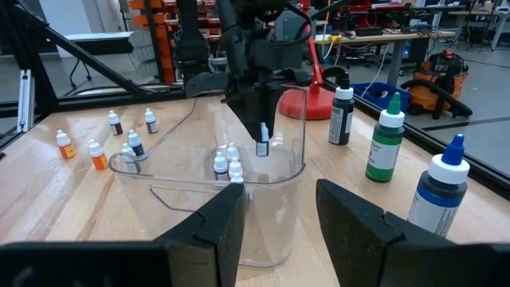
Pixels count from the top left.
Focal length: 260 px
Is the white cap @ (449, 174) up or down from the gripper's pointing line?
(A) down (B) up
(A) down
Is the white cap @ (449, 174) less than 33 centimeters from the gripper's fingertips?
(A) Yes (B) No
(A) Yes
